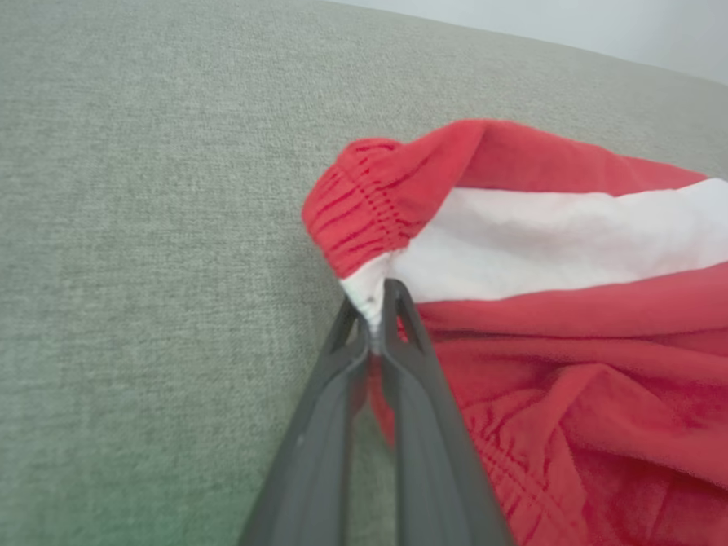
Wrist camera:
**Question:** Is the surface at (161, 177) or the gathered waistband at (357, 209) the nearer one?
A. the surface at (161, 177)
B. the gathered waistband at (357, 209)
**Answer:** B.

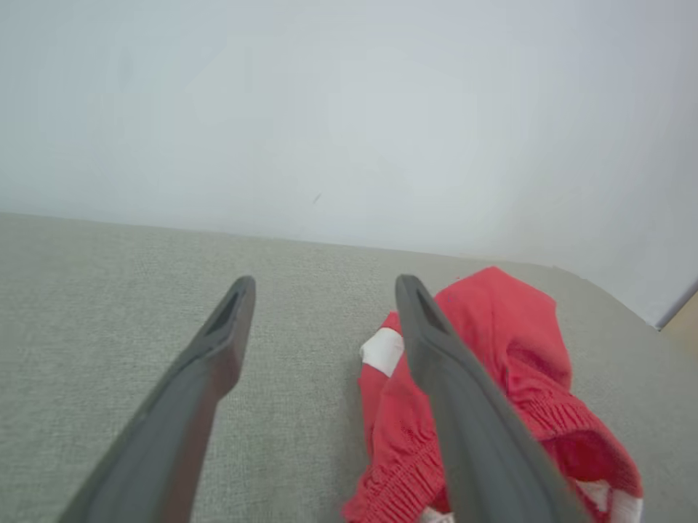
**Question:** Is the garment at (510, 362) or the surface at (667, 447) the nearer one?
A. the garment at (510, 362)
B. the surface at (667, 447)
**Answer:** A.

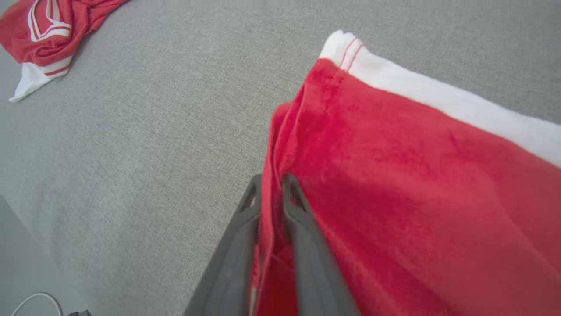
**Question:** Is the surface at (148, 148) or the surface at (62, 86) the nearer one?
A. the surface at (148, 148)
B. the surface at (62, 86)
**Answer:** A.

